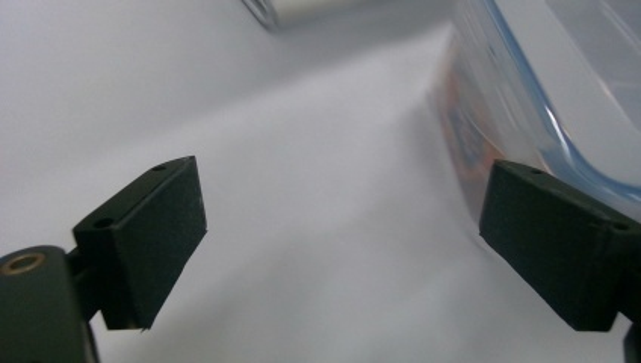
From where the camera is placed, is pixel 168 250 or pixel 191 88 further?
pixel 191 88

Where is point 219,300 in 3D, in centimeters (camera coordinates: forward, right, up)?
(13.1, -4.0, -4.7)

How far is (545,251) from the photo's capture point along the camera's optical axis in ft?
0.25

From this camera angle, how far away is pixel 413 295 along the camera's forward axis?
13.7 cm

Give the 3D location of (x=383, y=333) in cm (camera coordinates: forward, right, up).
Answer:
(12.9, 2.5, -6.0)

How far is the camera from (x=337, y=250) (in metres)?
0.14

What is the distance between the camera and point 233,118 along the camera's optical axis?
17.7 centimetres

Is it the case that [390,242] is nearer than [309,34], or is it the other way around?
[390,242]

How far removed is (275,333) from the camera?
4.96 inches

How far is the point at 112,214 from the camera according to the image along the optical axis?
0.220 ft

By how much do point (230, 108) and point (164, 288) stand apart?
12.2cm

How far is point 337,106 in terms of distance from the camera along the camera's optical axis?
0.616ft

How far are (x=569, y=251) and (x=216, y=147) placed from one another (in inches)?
5.81

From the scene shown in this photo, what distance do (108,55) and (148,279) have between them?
0.18 m

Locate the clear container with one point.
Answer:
(529, 91)

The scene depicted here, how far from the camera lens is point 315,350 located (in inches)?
4.89

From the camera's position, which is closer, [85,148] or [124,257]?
[124,257]

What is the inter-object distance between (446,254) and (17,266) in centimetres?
14.3
